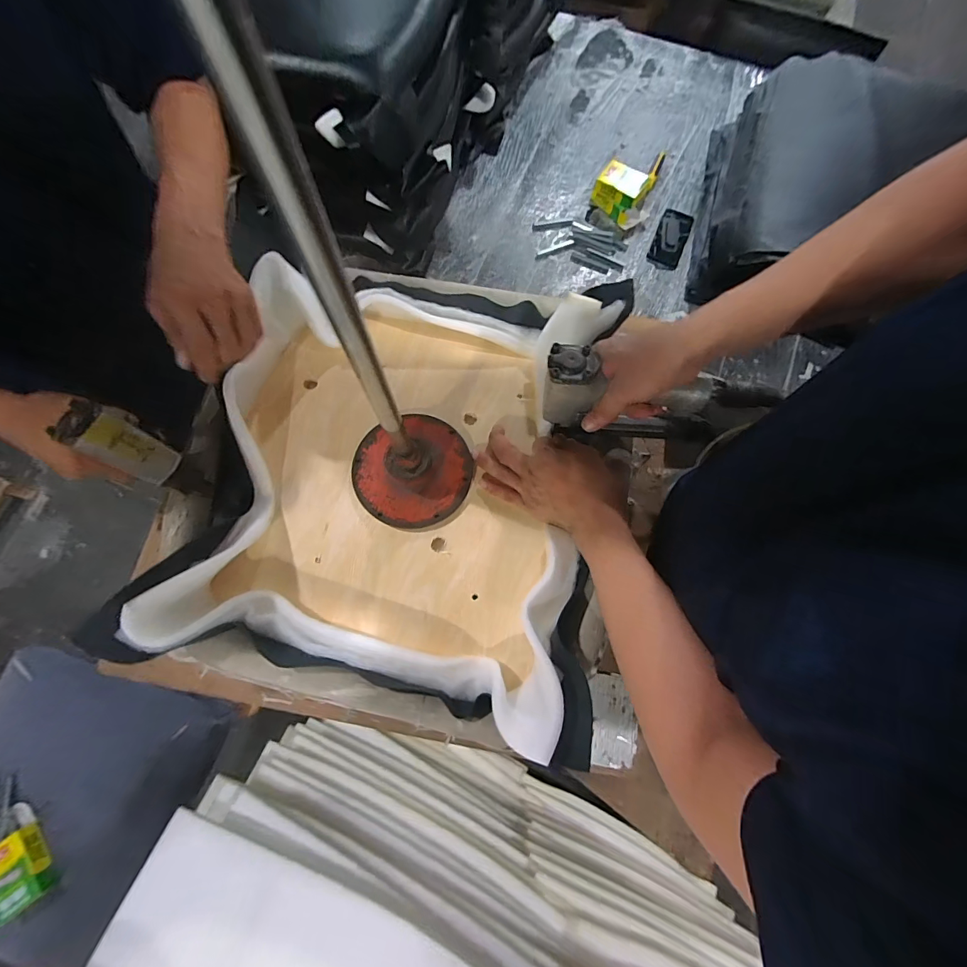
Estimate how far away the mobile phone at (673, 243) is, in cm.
105.3
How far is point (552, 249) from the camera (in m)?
1.046
